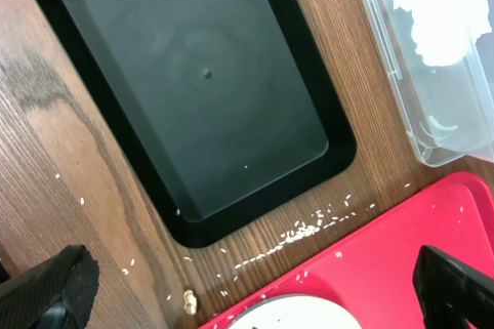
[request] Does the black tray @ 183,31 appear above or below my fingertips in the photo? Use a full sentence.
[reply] In the photo, the black tray @ 183,31 is above the fingertips.
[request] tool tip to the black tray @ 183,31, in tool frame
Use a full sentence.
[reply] Relative to the jaws and in their own frame, the black tray @ 183,31 is 0.066 m to the left, 0.033 m up and 0.247 m forward.
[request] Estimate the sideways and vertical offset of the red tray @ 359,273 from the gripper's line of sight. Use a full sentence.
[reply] Getting the TCP in line with the red tray @ 359,273 takes 0.116 m to the right and 0.221 m down.
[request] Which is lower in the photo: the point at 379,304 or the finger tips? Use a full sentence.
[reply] In the photo, the point at 379,304 appears lower than the finger tips.
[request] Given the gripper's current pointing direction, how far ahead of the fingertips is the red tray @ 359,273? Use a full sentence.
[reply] The remaining forward travel before the fingers are even with the red tray @ 359,273 is 0.201 m.
